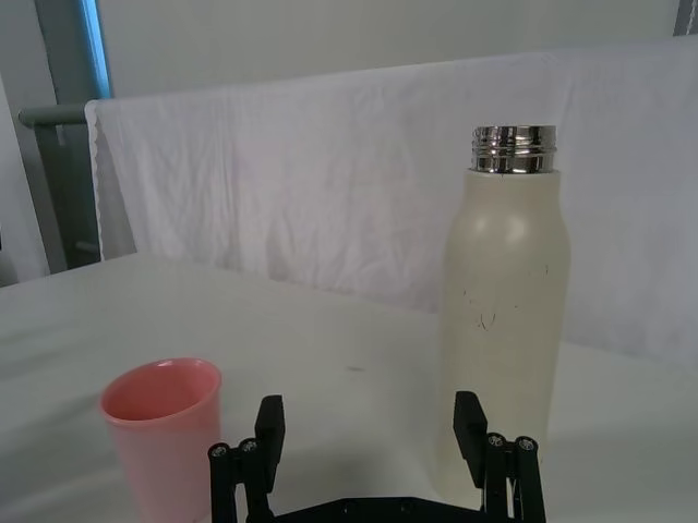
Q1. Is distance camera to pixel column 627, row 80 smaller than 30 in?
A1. yes

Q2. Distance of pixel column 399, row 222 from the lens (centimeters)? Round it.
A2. 61 cm

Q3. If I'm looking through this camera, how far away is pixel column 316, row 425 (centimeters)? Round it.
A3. 35 cm

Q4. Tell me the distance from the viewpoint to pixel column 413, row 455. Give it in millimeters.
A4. 311 mm

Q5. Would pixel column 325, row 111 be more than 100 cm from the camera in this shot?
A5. no

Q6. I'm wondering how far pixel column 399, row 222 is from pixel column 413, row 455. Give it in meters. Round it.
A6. 0.36 m

